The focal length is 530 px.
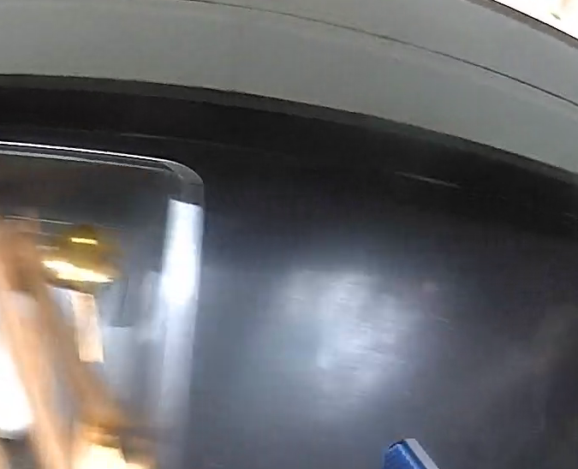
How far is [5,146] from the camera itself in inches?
11.88

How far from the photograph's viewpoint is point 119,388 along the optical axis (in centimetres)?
26.4

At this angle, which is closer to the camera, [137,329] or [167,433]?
[167,433]

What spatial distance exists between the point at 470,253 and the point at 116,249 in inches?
11.08

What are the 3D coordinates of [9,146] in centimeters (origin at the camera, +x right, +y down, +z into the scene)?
(-17.6, -6.1, 30.3)

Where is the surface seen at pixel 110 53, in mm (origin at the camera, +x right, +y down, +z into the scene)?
(-125, -138, 360)

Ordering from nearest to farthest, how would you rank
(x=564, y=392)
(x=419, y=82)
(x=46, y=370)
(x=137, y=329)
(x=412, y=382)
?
(x=46, y=370) → (x=137, y=329) → (x=412, y=382) → (x=564, y=392) → (x=419, y=82)

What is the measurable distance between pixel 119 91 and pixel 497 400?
354mm

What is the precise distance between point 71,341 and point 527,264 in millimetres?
379

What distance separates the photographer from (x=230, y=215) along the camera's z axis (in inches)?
14.59

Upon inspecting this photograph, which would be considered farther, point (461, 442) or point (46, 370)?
point (461, 442)

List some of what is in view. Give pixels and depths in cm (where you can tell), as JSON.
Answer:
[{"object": "clear tray", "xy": [171, 394]}, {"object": "black counter", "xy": [420, 342], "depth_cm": 34.8}]

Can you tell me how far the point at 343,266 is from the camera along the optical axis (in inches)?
14.60

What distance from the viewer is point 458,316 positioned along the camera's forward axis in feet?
1.229

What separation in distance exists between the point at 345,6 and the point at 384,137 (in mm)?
119

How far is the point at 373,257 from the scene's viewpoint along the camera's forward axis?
38.5cm

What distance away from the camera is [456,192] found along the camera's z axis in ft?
1.546

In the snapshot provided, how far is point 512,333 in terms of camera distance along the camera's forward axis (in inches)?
15.02
